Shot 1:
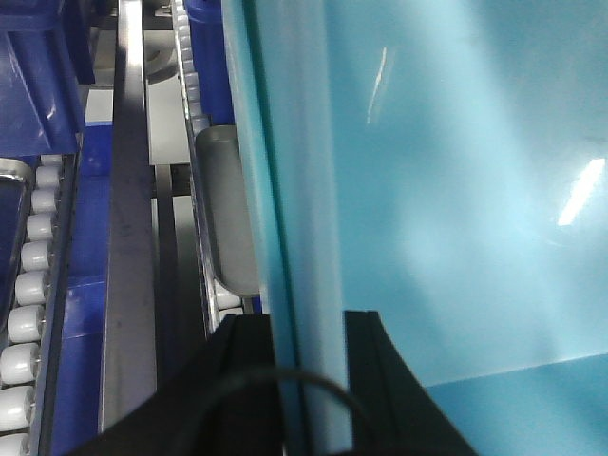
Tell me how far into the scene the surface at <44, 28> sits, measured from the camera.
Around 407 millimeters.
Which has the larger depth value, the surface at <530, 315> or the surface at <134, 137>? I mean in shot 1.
The surface at <134, 137>.
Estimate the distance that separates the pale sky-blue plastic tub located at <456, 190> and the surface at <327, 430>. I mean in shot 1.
Around 150 millimeters.
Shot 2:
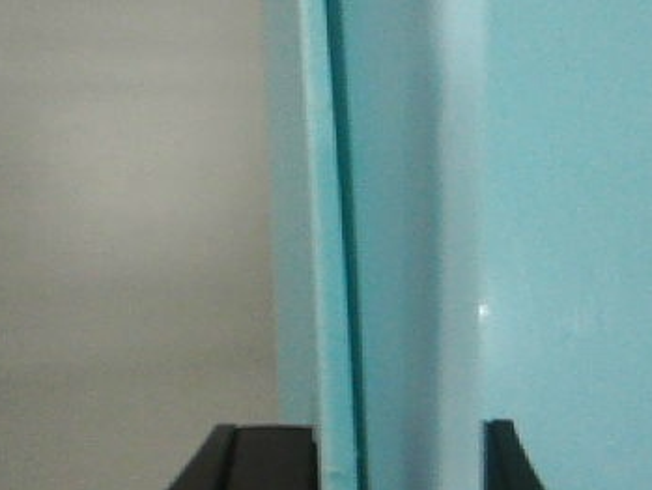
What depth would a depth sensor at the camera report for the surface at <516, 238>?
Around 202 millimeters.
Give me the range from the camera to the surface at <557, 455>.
Around 205 millimeters.
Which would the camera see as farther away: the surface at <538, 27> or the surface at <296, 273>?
The surface at <538, 27>.
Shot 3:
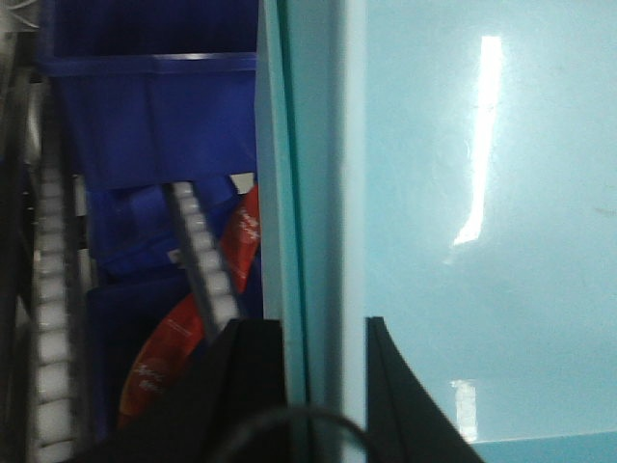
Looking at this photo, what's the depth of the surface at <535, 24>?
Around 196 millimeters.
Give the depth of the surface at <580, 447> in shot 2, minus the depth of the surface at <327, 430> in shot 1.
123 millimeters.
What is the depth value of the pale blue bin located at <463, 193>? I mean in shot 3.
Around 180 millimeters.
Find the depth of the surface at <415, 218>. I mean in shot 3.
Around 176 millimeters.
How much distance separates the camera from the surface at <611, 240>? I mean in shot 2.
Around 200 millimeters.
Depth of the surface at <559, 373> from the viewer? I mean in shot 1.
Around 220 millimeters.
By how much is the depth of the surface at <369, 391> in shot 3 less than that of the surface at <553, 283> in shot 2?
121 millimeters.
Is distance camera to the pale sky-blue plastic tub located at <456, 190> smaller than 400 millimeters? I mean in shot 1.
Yes.
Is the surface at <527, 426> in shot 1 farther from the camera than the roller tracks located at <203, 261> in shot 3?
No.
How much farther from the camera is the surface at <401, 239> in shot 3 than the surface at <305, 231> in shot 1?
85 millimeters.
